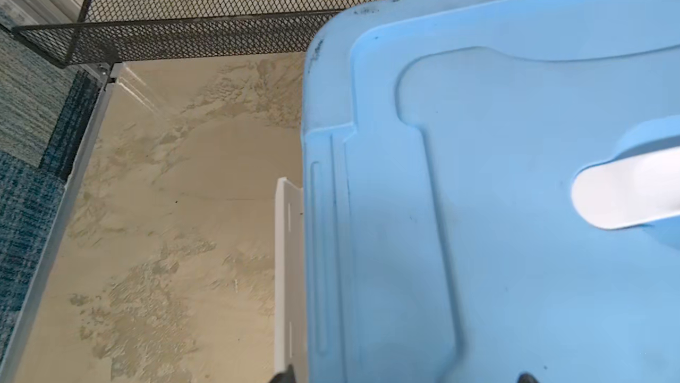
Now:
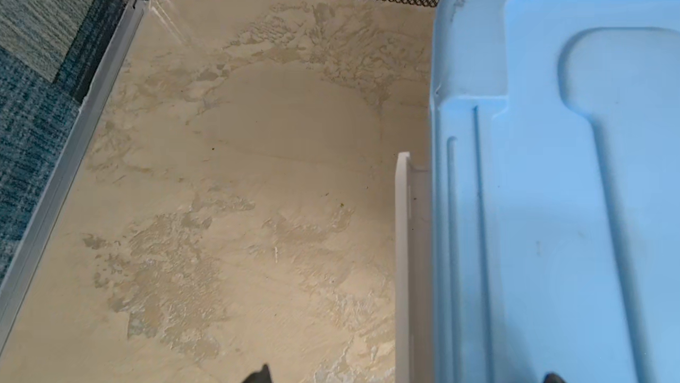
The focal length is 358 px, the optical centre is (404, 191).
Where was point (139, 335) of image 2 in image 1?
[121, 376]
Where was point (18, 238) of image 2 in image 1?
[18, 308]
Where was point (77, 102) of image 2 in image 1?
[63, 180]
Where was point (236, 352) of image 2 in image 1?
[206, 378]
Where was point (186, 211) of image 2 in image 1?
[156, 260]
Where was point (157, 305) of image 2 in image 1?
[135, 347]
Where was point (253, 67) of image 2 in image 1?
[207, 125]
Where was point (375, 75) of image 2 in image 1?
hidden
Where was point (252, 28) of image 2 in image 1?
[204, 92]
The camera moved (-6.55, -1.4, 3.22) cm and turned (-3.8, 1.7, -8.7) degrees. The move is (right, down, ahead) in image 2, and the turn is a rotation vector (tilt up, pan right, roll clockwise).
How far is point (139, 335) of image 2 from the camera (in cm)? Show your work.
Match in image 1: (121, 376)
Lens distortion: small, but non-square pixels can throw off triangulation
Depth ≈ 26.6 cm
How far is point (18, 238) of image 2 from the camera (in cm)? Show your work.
Match in image 1: (18, 308)
Lens distortion: small
With the camera's turn undone = (18, 308) rotated by (3.8, -1.7, 8.7) degrees = (-12, 225)
Disparity in x = -12 - 18 = -30 px
Pixels from centre = -12 - 404 = -416 px
Depth = (focal length * move right - pixels from centre * move ahead) / disparity = (358 * (-6.55) - (-416) * 3.22) / (-30) = (-2344.9 - (-1339.52)) / (-30) = -1005.38 / (-30) = 33.5 cm
